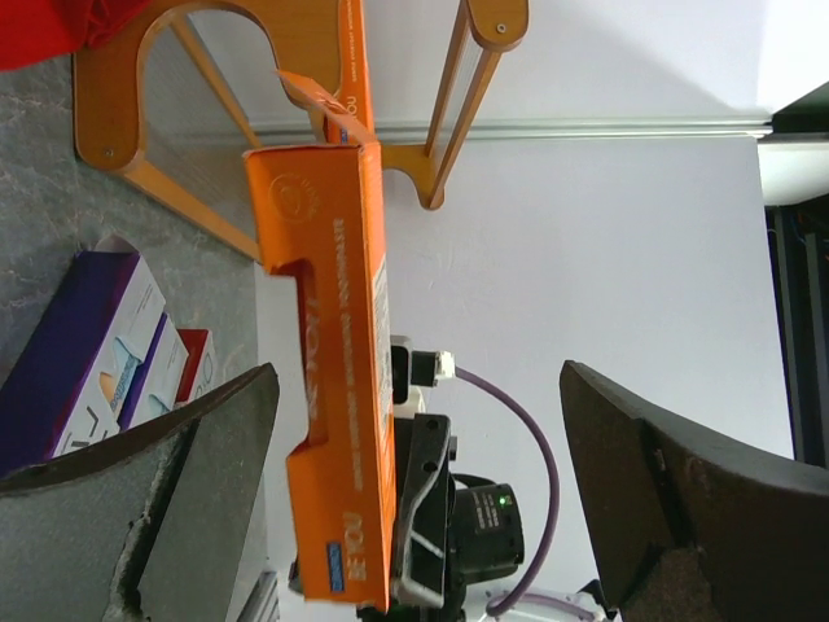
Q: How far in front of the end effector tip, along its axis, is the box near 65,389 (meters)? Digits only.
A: 0.053
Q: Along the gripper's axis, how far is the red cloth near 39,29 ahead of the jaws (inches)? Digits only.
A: 8.9
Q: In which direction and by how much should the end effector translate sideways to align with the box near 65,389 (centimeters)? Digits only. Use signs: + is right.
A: -18.0
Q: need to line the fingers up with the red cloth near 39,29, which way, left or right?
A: left
